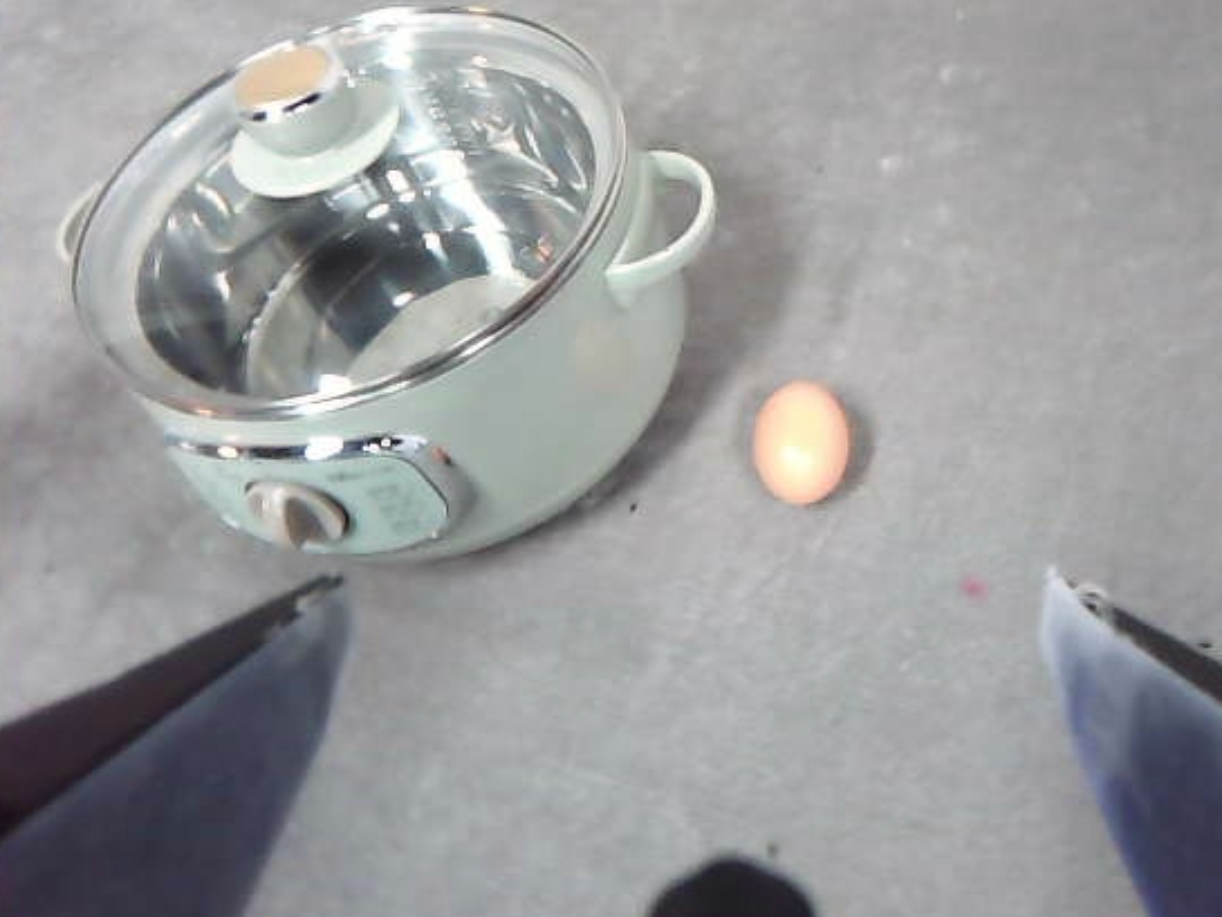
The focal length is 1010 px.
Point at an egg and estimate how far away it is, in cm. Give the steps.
Position in the image: (803, 442)
Endpoints: (802, 380), (802, 505)
Apparent span = 505 - 380 = 125 px
Real span: about 5.7 cm
Depth = focal length * real span / apparent span = 1010 * 5.7 / 125 = 46.1 cm
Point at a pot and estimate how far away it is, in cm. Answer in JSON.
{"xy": [389, 276], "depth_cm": 52.0}
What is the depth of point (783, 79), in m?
0.63
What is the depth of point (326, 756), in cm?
42.5
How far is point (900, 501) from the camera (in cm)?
45.0
